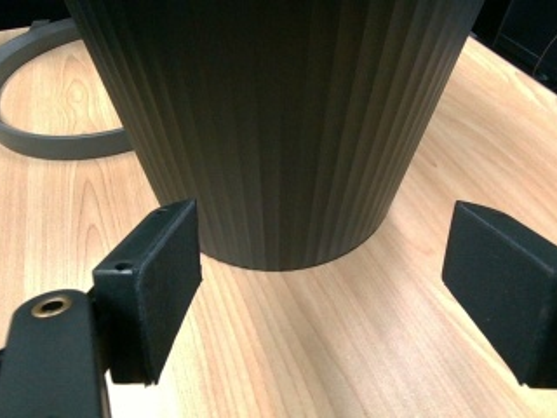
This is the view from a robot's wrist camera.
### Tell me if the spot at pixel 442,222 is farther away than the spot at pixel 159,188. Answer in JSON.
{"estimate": true}

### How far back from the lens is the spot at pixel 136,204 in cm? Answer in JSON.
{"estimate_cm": 30.2}

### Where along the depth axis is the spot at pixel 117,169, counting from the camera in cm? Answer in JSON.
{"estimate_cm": 32.5}

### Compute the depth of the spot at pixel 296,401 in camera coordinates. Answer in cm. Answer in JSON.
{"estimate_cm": 21.1}

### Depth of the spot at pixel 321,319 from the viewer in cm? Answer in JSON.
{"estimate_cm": 24.2}

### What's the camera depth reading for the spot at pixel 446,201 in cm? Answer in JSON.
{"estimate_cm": 30.5}

